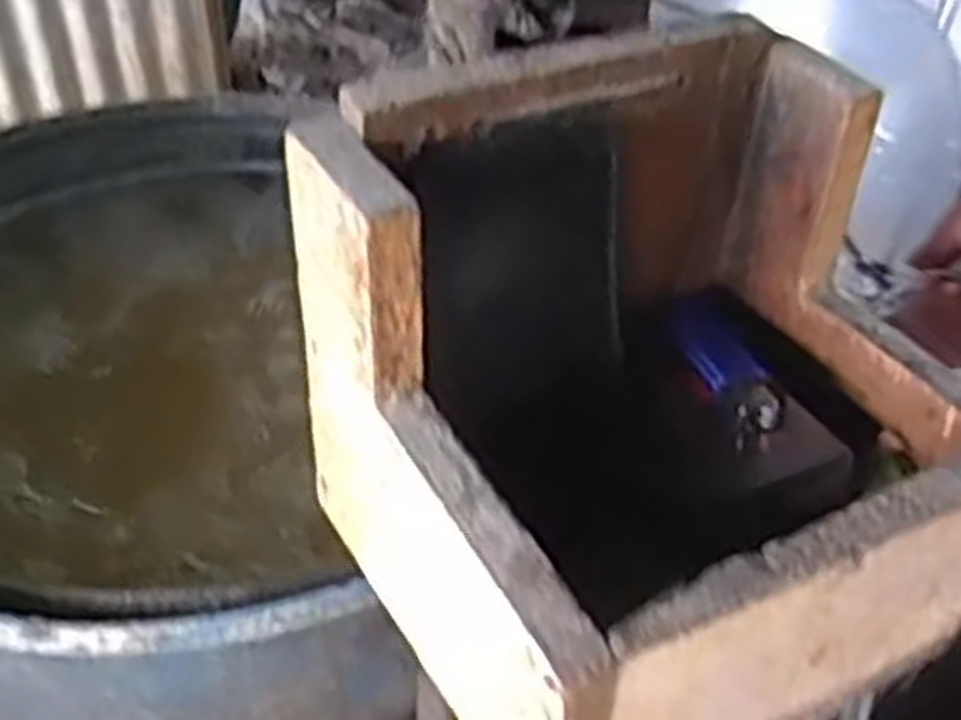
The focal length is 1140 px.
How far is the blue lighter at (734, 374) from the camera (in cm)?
45.8
